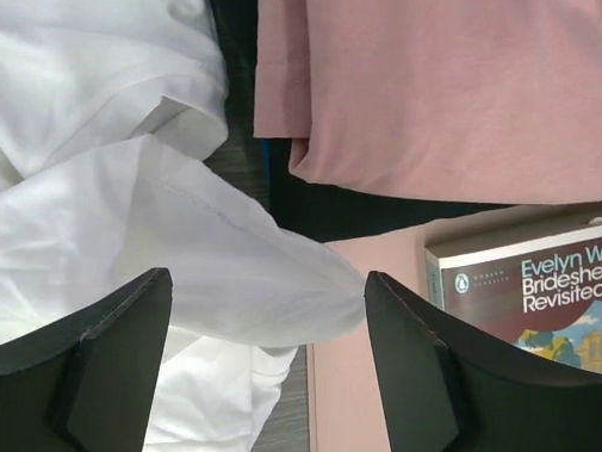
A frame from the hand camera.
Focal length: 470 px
- depth to the black garment at pixel (322, 212): 20.2 centimetres
- depth to the book at pixel (560, 285): 24.9 centimetres
- the black garment at pixel (322, 212) side relative to gripper (left/right): Right
- the book at pixel (560, 285) lateral displacement: 15.6 centimetres to the right
